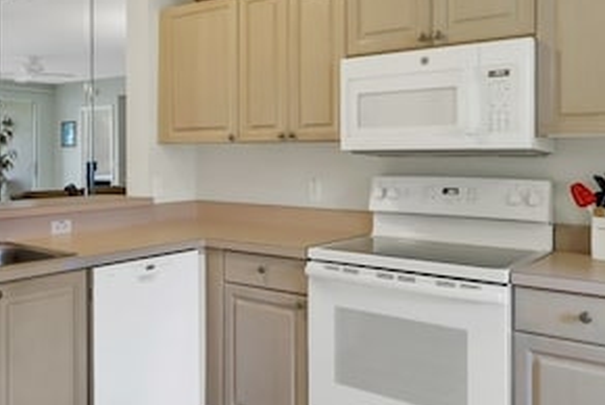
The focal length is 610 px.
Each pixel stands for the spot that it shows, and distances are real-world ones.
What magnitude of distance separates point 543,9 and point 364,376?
1.46 meters

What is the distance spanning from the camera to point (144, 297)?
2.44m

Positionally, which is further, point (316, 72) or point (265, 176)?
point (265, 176)

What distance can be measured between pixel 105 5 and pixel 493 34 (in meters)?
3.32

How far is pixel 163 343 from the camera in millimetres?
2542

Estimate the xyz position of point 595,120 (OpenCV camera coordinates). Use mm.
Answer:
(959, -277, 2213)

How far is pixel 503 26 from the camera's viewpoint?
2329 millimetres

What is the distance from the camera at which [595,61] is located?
86.8 inches

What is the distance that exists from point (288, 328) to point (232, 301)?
300mm

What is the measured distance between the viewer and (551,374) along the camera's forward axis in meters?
2.06

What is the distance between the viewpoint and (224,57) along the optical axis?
303 centimetres

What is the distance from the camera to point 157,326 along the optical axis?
8.23 feet

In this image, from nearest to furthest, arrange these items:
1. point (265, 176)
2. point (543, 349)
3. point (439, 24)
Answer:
1. point (543, 349)
2. point (439, 24)
3. point (265, 176)

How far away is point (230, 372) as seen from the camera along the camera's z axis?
107 inches

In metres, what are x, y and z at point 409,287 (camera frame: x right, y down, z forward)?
(0.36, 0.29, 2.20)

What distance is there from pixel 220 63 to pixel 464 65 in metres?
1.25

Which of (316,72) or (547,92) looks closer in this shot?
(547,92)

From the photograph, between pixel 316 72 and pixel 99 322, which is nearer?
pixel 99 322

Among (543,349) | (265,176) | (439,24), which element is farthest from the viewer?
(265,176)

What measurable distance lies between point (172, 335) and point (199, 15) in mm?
1627

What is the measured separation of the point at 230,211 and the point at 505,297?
1.74m

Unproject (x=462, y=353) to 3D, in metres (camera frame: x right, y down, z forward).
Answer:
(0.52, 0.51, 2.15)

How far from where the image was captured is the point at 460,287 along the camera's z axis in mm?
2118
